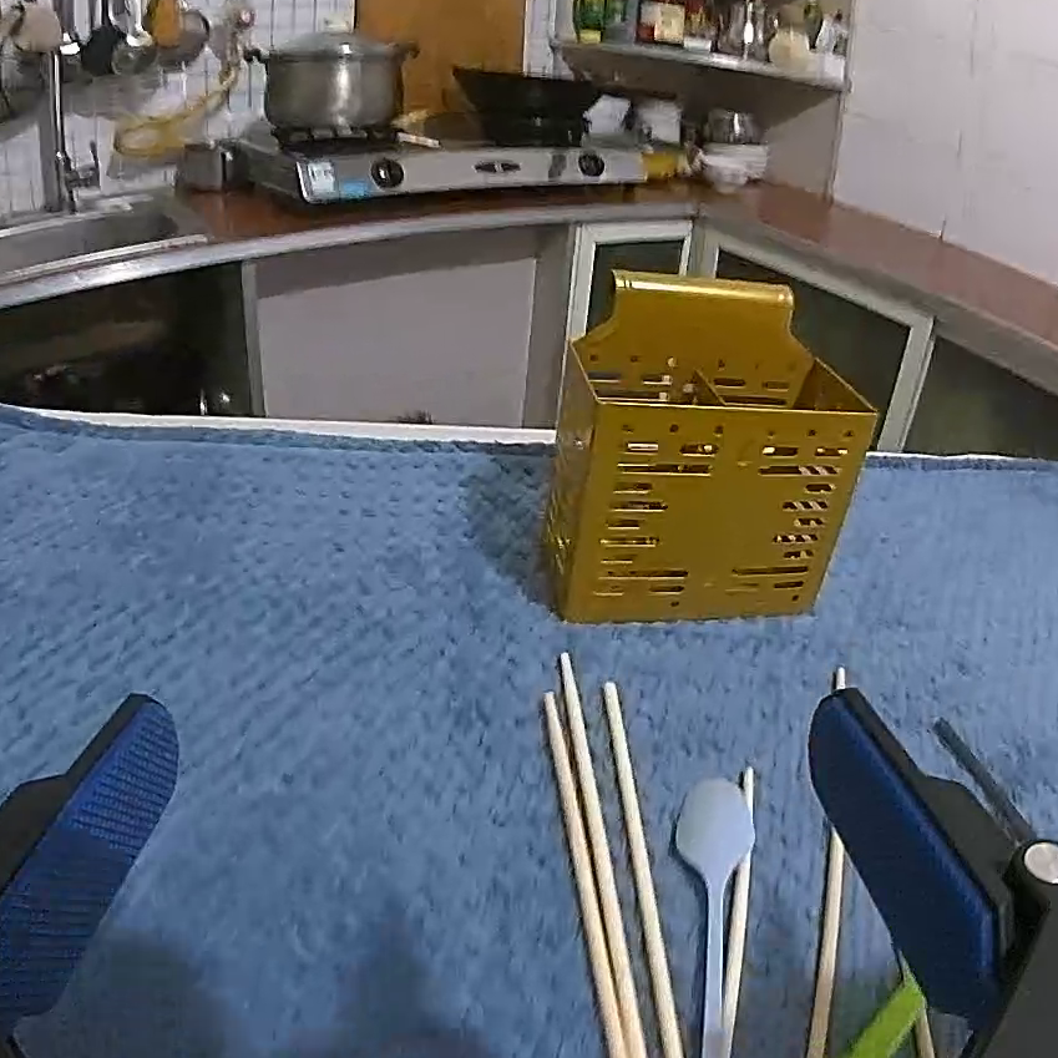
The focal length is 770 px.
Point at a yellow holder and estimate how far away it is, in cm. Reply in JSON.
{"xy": [713, 449], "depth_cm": 35.3}
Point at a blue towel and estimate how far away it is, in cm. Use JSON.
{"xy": [318, 1044], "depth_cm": 20.6}
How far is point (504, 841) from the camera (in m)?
0.286
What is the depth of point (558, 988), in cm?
23.1
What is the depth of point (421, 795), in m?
0.302
